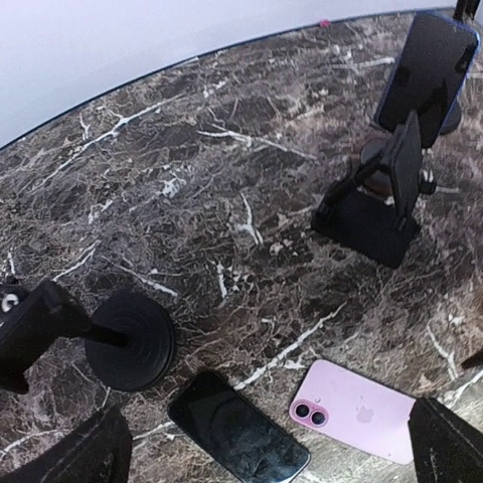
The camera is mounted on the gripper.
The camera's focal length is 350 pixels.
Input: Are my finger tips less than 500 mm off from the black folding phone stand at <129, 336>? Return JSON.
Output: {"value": true}
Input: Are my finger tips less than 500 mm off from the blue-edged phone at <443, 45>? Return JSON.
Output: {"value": true}
